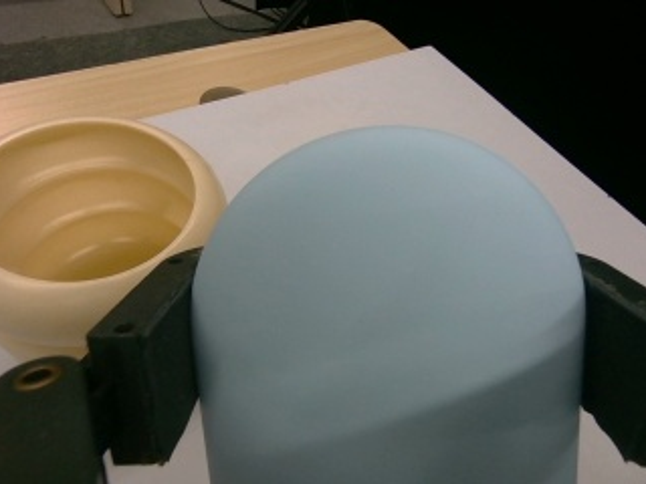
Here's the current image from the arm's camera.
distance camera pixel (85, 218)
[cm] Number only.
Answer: 23.0
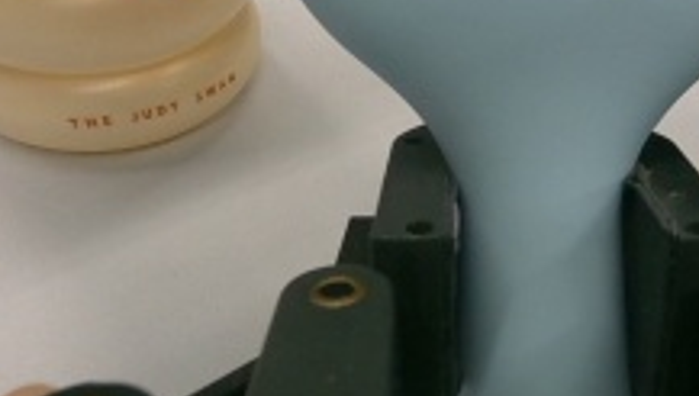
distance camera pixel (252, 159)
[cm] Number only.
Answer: 25.1
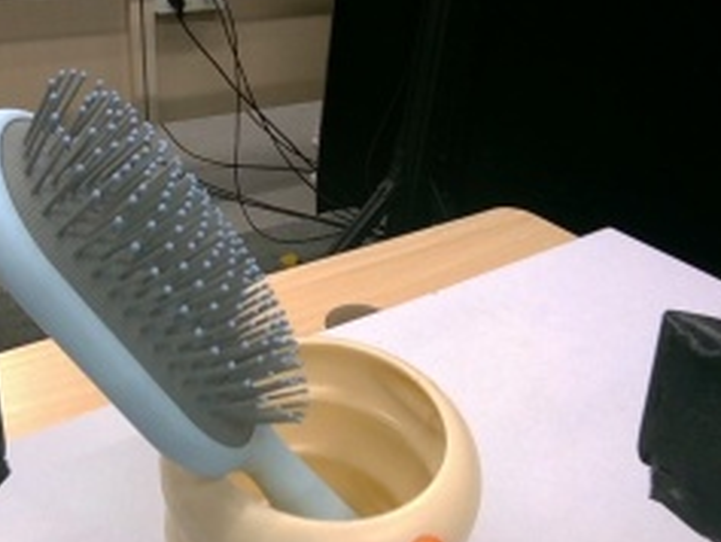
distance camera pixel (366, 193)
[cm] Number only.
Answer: 167.1
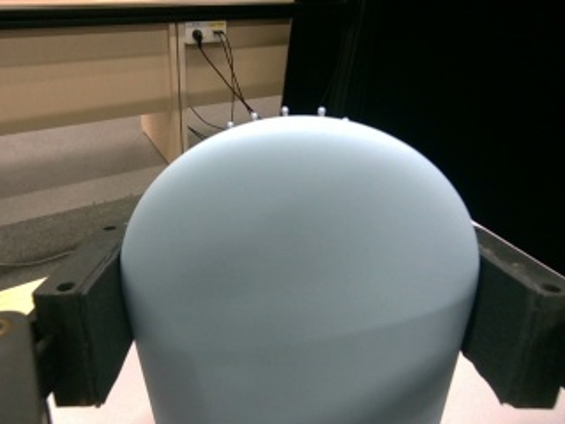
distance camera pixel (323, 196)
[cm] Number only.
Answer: 7.2
